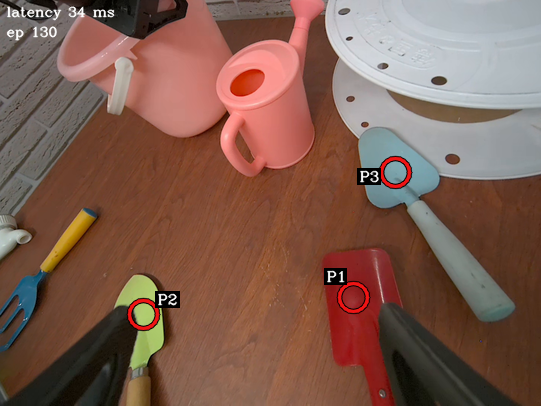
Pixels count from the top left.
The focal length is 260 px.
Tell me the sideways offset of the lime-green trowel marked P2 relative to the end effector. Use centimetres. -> left by 14.1 cm
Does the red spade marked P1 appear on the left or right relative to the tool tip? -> right
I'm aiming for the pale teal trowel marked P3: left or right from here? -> right
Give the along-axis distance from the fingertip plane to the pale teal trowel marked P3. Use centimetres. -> about 19.2 cm
